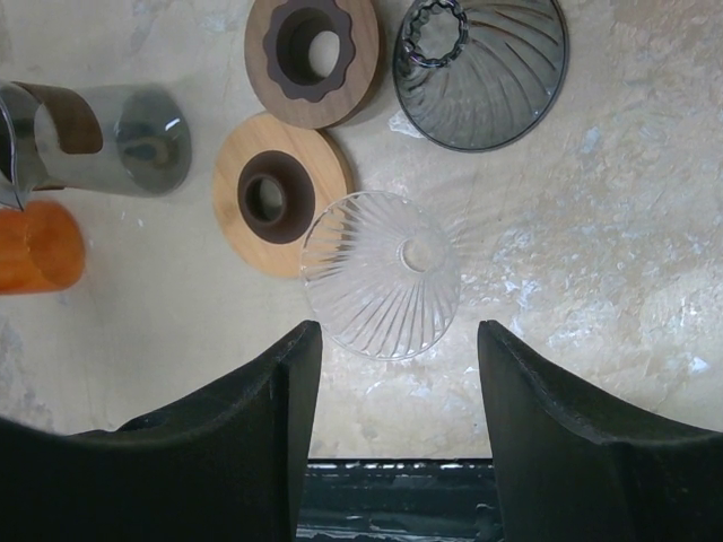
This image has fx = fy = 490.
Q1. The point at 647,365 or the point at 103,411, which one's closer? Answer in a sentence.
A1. The point at 647,365 is closer.

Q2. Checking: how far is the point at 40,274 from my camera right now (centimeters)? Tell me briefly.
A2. Roughly 46.7 centimetres.

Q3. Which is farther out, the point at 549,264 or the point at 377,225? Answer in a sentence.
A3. The point at 377,225 is further away.

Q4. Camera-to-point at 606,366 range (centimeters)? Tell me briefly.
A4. Somewhere near 30.1 centimetres.

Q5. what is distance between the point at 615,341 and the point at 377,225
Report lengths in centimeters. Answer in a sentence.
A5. I'd say 17.6 centimetres.

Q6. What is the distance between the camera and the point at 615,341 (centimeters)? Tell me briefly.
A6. Around 29.5 centimetres.

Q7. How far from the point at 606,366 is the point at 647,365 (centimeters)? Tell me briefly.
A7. Estimated: 2.4 centimetres.

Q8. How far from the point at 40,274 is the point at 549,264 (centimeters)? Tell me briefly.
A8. Straight line: 44.1 centimetres.

